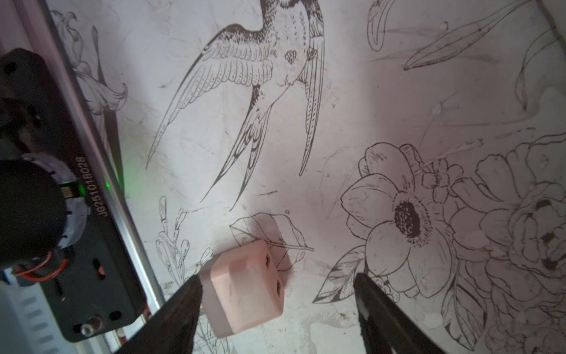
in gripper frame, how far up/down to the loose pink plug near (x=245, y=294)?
Down by 23mm.

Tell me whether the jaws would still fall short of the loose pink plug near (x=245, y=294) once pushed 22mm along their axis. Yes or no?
No.

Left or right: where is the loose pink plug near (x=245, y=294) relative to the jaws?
Left.

